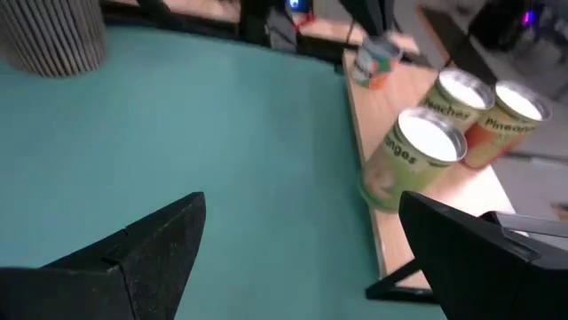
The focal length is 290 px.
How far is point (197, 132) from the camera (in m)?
0.384
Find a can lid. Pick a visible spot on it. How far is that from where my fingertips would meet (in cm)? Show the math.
Where the fingertips would meet: at (309, 207), depth ≈ 10.9 cm
Can lid: at (429, 130), depth ≈ 27.6 cm
Ahead = object depth − fingertip depth = 27.6 − 10.9 = 16.7 cm
Right of the fingertips ≈ 13.2 cm
Down from the fingertips ≈ -4.6 cm
Distance = √(ahead² + right² + down²) = √(16.7² + 13.2² + (-4.6)²) = 21.8 cm
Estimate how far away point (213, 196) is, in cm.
33.1
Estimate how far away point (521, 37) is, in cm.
293.3
